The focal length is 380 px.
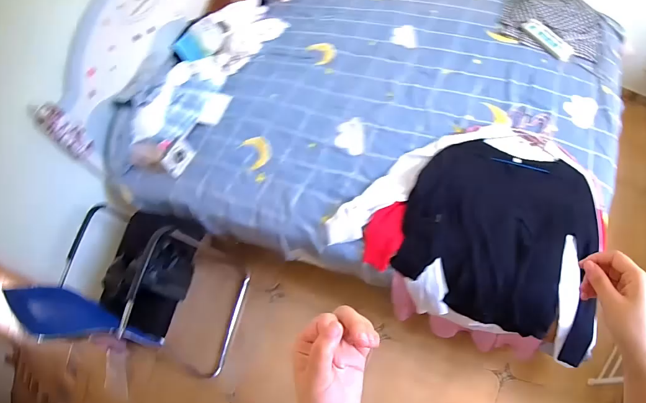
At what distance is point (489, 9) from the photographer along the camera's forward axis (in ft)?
4.639

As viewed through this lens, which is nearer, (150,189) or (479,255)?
(479,255)

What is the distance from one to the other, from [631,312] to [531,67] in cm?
123.3

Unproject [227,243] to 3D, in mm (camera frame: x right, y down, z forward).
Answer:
(-463, 188, 1792)

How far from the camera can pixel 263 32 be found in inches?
70.11

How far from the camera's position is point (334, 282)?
1612mm

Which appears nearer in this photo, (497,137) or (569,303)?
(569,303)

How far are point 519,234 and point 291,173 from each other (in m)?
0.754

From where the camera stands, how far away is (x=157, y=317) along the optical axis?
1286mm

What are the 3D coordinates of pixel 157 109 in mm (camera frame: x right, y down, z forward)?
(-736, -414, 1538)

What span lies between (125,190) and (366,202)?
3.571 ft

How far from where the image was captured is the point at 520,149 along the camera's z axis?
105.8 cm

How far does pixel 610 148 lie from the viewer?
39.83 inches

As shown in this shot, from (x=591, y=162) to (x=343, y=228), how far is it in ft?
2.677

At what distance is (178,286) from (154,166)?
0.520 metres

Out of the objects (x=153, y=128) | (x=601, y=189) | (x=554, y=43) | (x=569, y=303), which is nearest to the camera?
(x=569, y=303)

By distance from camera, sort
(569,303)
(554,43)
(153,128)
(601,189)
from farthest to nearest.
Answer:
(153,128)
(554,43)
(601,189)
(569,303)

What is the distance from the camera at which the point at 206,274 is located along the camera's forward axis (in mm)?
1741

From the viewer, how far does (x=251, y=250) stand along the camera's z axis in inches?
69.55

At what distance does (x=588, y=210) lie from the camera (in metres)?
0.904

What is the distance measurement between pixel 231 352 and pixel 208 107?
104.5 centimetres

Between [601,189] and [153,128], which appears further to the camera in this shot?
[153,128]

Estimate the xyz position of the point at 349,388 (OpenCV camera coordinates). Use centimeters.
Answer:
(1.9, 17.1, 32.1)
